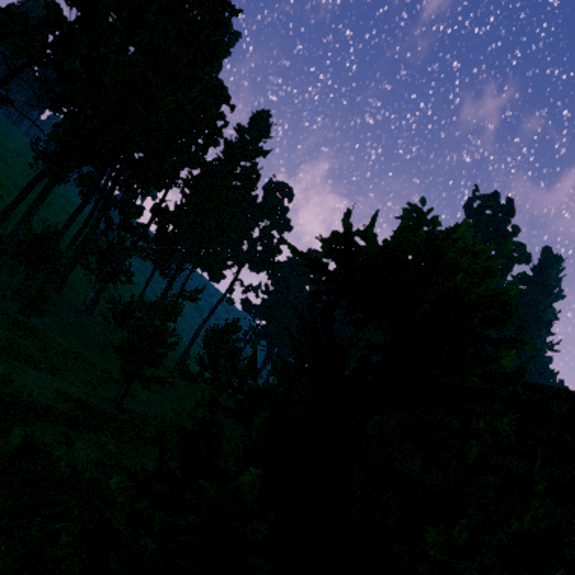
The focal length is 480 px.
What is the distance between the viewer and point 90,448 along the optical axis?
11.9 meters

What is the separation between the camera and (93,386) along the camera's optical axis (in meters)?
31.1

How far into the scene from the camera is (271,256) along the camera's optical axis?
68288 mm

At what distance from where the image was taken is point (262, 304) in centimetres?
7648

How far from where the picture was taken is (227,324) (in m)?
44.4

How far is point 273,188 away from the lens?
70300 millimetres

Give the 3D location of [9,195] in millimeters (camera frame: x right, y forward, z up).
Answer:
(-40361, 68190, 13310)

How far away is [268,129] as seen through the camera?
63.4 meters

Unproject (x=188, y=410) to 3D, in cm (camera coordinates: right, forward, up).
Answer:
(-30, 149, -37)

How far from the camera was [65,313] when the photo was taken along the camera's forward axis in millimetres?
45713

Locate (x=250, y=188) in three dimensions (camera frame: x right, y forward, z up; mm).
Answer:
(-4853, 61666, 12899)

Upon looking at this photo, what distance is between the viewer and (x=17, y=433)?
879 centimetres
